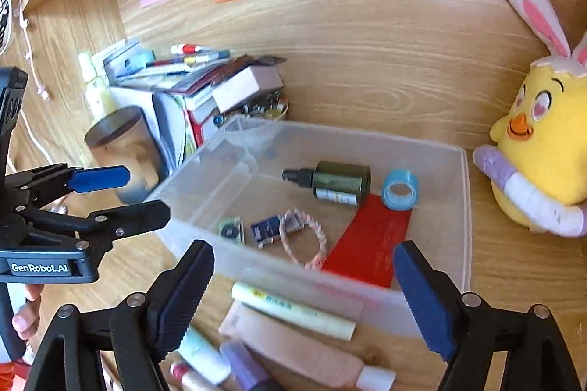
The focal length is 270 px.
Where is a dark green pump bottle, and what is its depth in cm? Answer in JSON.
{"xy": [335, 183], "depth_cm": 26.8}
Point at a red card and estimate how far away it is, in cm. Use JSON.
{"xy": [373, 239], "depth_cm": 23.2}
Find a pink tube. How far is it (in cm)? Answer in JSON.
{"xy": [307, 353], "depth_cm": 17.1}
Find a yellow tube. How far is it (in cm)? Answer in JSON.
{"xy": [293, 309], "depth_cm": 19.4}
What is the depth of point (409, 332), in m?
0.17
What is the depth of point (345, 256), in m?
0.22
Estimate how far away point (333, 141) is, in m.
0.28
